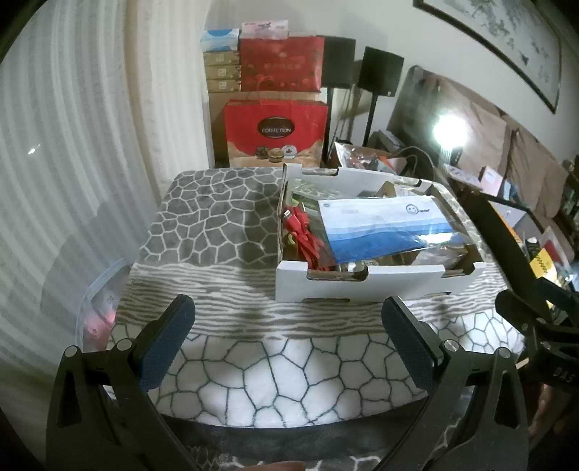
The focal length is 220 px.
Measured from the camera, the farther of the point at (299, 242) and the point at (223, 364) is the point at (299, 242).
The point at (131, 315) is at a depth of 7.8 inches.
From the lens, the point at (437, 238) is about 8.6 inches away.
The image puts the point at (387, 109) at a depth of 40.2 inches.
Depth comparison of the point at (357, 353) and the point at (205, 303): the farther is the point at (205, 303).
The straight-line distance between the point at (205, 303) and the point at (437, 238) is 10.7 inches.
